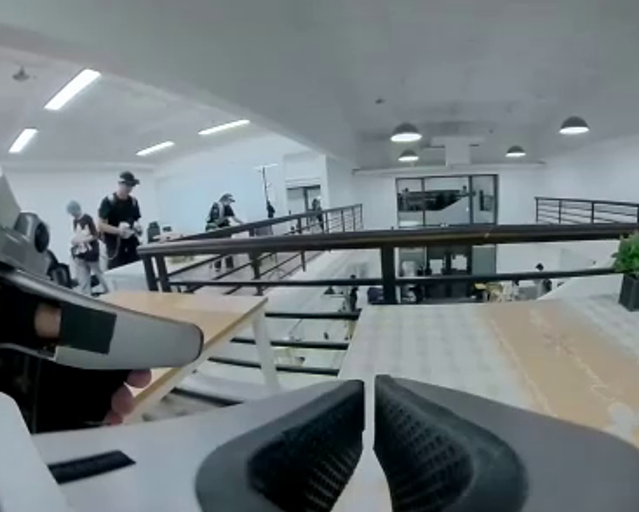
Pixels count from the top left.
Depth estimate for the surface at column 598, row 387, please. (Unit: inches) 13.3
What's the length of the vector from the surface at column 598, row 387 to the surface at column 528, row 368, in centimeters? 17.1
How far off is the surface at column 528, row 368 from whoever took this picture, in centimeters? 47.8
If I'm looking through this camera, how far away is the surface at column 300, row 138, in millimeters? 3822
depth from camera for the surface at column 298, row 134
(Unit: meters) 3.696
